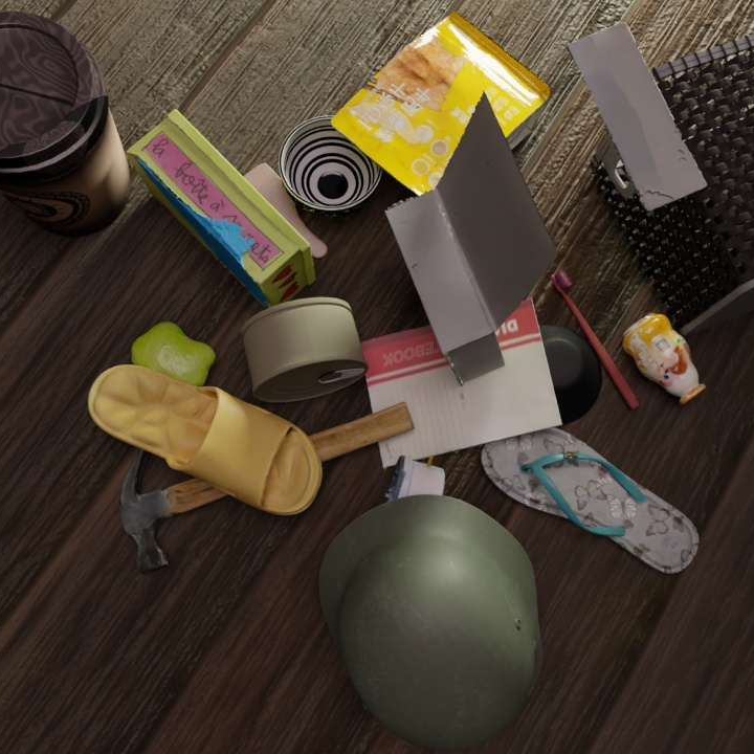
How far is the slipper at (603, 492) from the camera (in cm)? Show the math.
Edges: (486, 444), (698, 550)
Physical span parallel to the image plane ≈ 26.7 cm
Apparent span = √((698 − 486)² + (550 − 444)²) = 237 px
Focal length ≈ 960 px
Distance = focal length × physical span / apparent span = 960 × 26.7 / 237 = 108.2 cm
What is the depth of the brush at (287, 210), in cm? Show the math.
Edges: (253, 167), (327, 252)
Physical span parallel to the image plane ≈ 13.5 cm
Apparent span = √((327 − 253)² + (252 − 167)²) = 113 px
Distance = focal length × physical span / apparent span = 960 × 13.5 / 113 = 114.7 cm
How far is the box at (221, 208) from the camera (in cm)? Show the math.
Edges: (146, 133), (302, 289)
Physical span parallel to the image plane ≈ 25.0 cm
Apparent span = √((302 − 146)² + (289 − 133)²) = 221 px
Distance = focal length × physical span / apparent span = 960 × 25.0 / 221 = 108.6 cm
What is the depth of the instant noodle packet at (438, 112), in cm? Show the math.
Edges: (385, 171), (506, 51)
Physical span parallel to the image plane ≈ 20.2 cm
Apparent span = √((506 − 385)² + (171 − 51)²) = 170 px
Distance = focal length × physical span / apparent span = 960 × 20.2 / 170 = 114.1 cm
